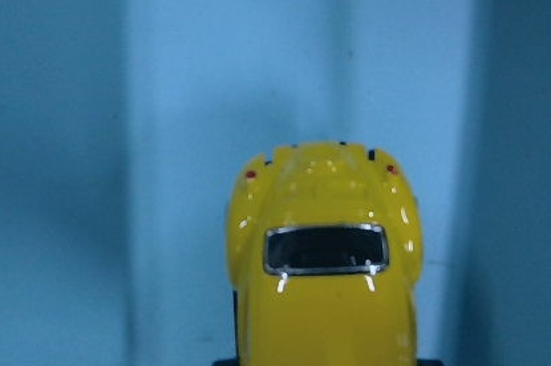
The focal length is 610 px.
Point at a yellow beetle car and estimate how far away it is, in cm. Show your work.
Pixel: (324, 245)
Opposite edges: (236, 319), (414, 316)
Size in pixels = √((414 - 236)² + (319 - 316)²) = 178 px
Physical size ≈ 3.8 cm
Depth = focal length × physical size / size in pixels = 610 × 3.8 / 178 = 13.0 cm
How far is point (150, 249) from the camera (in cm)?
19.1
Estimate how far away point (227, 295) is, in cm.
19.5
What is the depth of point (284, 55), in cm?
17.9
